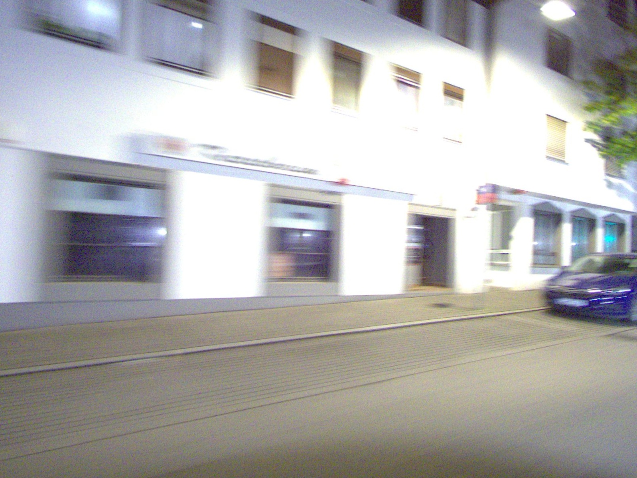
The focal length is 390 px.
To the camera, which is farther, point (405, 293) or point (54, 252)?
point (405, 293)

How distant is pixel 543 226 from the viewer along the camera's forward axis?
14.5 meters

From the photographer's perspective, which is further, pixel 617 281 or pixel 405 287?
pixel 405 287

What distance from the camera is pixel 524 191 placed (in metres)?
13.6

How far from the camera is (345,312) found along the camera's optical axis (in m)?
7.99

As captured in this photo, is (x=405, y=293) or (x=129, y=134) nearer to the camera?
(x=129, y=134)

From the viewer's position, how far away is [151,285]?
714cm

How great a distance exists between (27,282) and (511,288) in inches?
507

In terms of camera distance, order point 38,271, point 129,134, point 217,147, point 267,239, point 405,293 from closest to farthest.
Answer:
1. point 38,271
2. point 129,134
3. point 217,147
4. point 267,239
5. point 405,293

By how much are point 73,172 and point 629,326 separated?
10677 mm

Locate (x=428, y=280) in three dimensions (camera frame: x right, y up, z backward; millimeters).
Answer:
(3346, -1206, -12121)

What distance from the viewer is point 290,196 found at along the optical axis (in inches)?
345

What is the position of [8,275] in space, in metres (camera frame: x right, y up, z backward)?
(-4.89, -0.55, -5.98)

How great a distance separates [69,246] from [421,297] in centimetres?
794

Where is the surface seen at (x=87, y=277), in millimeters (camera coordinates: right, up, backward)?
(-4058, -650, -6700)

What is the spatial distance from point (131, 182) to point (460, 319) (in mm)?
6951

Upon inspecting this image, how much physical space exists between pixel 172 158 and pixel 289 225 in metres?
2.88

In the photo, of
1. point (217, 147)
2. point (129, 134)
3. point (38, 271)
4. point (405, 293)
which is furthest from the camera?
point (405, 293)

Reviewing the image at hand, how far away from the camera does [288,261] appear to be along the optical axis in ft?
29.7

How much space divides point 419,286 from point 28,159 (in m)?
9.21

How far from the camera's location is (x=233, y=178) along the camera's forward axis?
798cm

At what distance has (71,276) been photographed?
6.55 metres

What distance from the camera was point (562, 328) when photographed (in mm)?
7618
